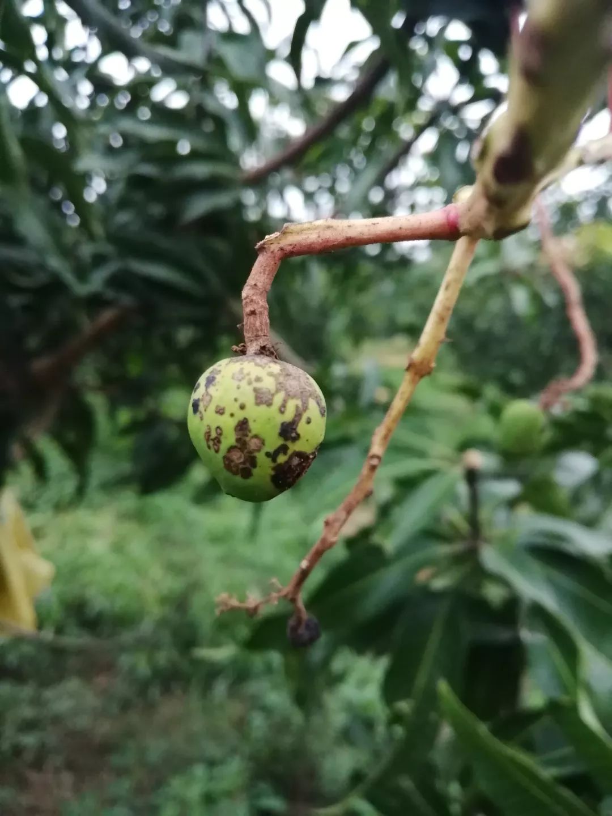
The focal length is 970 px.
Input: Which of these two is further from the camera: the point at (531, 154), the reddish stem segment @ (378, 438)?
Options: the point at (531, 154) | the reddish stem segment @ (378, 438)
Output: the reddish stem segment @ (378, 438)
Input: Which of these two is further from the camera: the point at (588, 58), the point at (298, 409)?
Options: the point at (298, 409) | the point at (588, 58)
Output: the point at (298, 409)
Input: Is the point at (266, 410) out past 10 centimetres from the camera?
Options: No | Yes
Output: Yes
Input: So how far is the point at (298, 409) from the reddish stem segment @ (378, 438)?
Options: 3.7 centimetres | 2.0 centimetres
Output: 2.0 centimetres
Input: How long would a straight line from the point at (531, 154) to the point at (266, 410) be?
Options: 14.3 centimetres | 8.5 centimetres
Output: 8.5 centimetres
